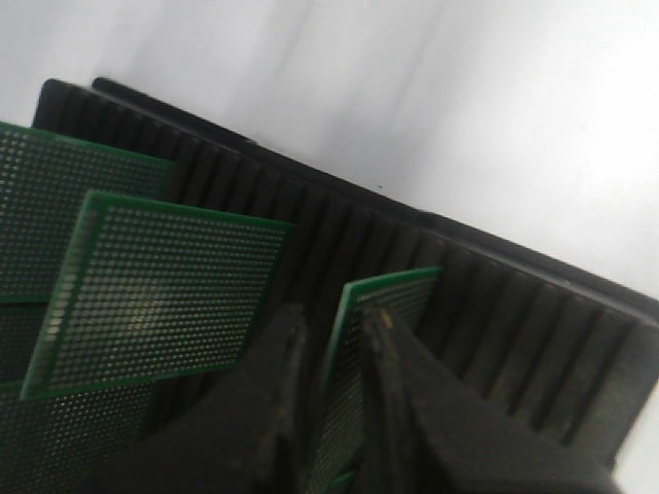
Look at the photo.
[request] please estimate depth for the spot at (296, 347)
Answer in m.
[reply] 0.093 m
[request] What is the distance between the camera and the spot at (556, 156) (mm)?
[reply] 193 mm
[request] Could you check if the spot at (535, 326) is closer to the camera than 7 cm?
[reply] No
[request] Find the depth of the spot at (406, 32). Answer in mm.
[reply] 212 mm
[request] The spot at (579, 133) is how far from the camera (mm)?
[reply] 191 mm
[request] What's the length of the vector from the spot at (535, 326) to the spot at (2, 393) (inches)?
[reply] 6.6 in
